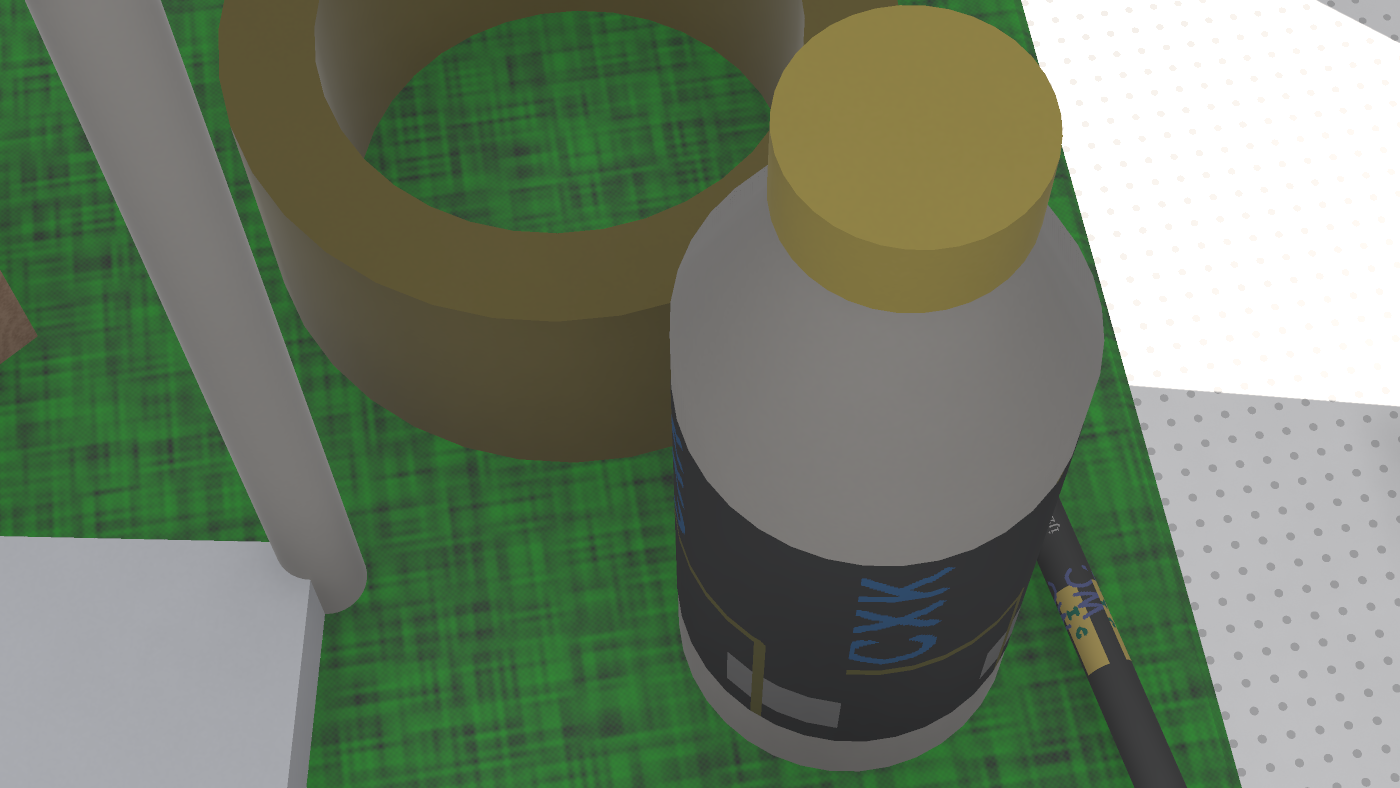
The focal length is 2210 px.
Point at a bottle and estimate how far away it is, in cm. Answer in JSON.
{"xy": [877, 391], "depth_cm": 24.1}
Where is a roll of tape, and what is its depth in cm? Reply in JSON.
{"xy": [449, 283], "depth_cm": 32.2}
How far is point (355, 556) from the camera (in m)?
0.342
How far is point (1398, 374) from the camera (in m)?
1.153
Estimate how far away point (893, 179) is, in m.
0.223
